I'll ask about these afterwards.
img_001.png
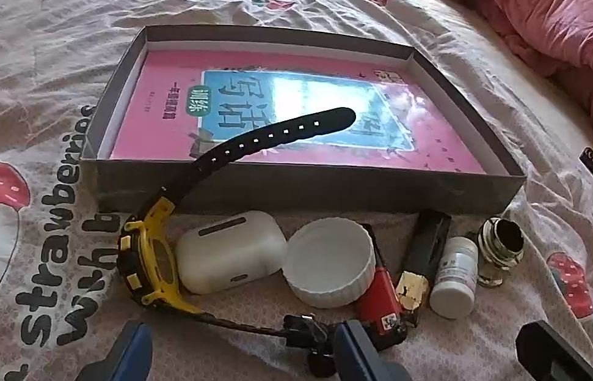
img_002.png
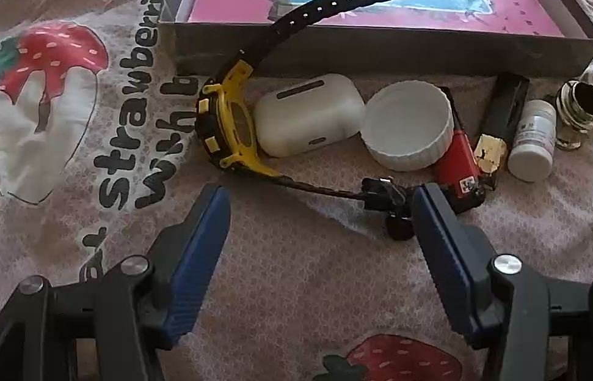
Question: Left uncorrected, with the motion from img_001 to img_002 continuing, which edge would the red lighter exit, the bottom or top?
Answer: Top.

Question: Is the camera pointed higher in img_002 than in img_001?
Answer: No.

